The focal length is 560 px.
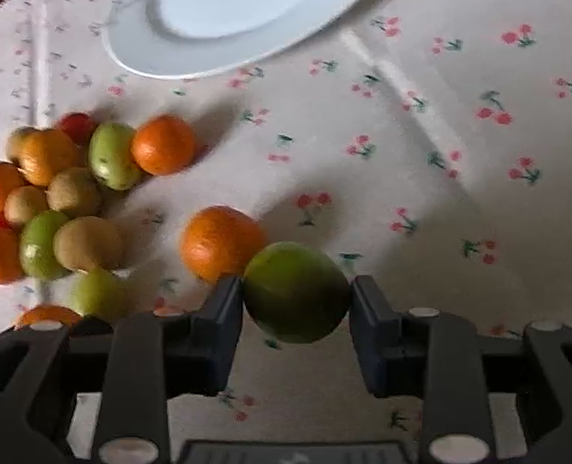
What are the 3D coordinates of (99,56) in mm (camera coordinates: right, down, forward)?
(-125, -114, 345)

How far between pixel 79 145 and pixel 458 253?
0.213m

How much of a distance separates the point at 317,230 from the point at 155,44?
167 millimetres

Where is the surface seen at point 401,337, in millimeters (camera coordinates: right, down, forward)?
(21, 20, 103)

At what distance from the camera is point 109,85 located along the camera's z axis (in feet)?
1.058

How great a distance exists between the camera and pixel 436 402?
0.234ft

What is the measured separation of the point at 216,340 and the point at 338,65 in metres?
0.183

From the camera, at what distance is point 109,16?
334mm

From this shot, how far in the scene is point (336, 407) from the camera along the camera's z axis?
179 millimetres

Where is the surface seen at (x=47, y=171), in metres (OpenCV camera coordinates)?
(-0.125, -0.029, 0.276)

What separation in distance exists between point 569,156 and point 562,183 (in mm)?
12

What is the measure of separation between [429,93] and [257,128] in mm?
79

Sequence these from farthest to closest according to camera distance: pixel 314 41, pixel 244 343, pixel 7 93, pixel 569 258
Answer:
pixel 7 93 > pixel 314 41 > pixel 244 343 > pixel 569 258

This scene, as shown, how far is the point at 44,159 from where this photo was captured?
0.903 ft

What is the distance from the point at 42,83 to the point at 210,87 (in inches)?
6.08

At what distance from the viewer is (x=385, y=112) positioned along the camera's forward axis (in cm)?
22.8

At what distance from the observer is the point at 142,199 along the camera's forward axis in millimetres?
263

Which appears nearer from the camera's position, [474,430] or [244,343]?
[474,430]

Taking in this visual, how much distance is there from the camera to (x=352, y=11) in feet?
0.882

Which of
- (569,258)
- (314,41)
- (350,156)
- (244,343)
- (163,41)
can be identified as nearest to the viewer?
(569,258)

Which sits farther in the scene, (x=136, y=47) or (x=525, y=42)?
(x=136, y=47)

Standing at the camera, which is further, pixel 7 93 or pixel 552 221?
pixel 7 93

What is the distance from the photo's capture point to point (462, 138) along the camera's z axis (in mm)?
206
